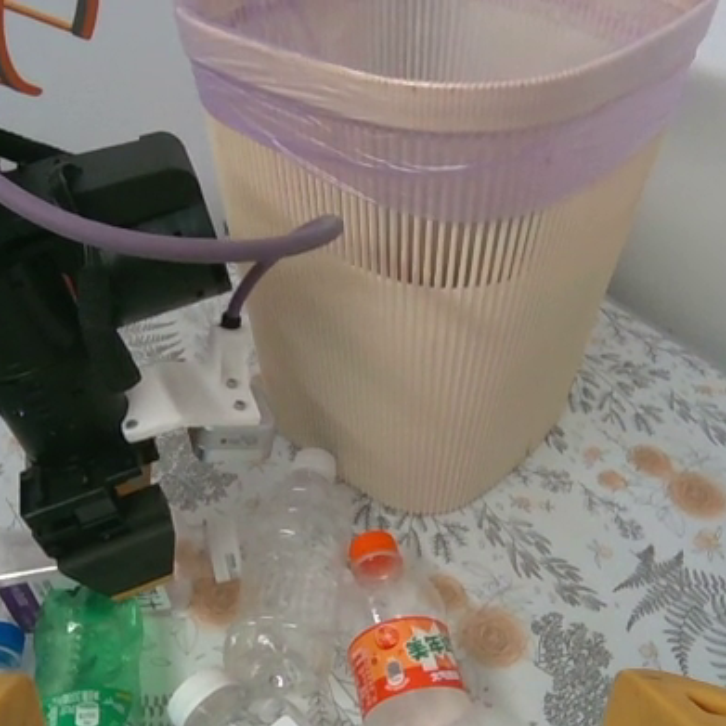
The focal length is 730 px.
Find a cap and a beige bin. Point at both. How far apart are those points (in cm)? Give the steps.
Cap: at (212, 680), depth ≈ 39.3 cm
Beige bin: at (476, 136), depth ≈ 30.2 cm
Gap across the image ≈ 28.3 cm
Depth gap = 39.3 - 30.2 = 9.1 cm
Straight-line distance = sqrt(gap across the image^2 + depth gap^2) = sqrt(28.3^2 + 9.1^2) = 29.7 cm
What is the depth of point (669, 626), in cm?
44.8
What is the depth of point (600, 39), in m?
0.45
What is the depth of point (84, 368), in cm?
32.6
